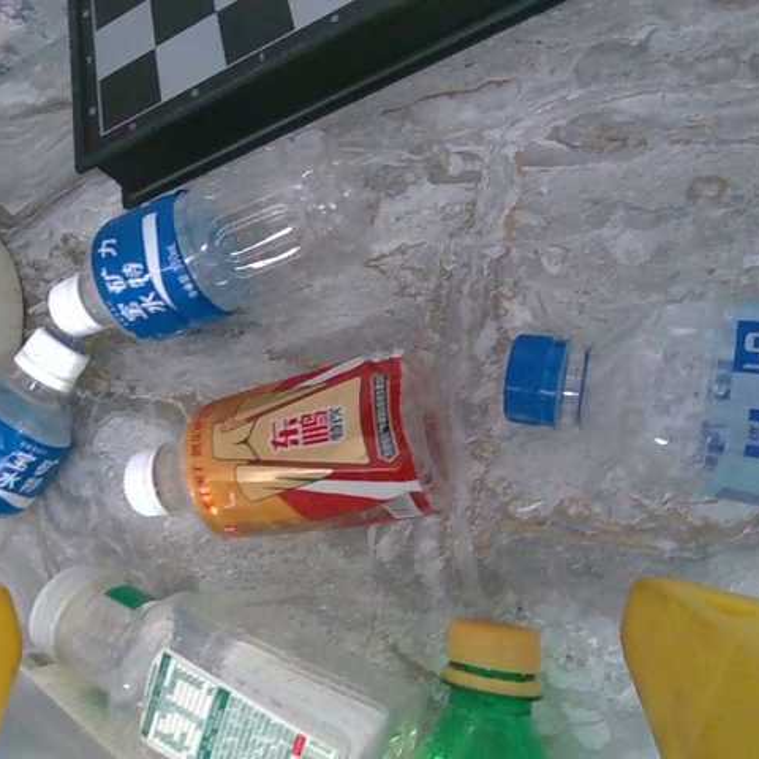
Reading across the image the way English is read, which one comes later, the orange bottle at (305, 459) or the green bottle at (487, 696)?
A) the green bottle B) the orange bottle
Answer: A)
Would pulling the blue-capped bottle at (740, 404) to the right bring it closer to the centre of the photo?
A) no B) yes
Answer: A)
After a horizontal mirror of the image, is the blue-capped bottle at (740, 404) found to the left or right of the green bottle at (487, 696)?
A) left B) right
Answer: A)
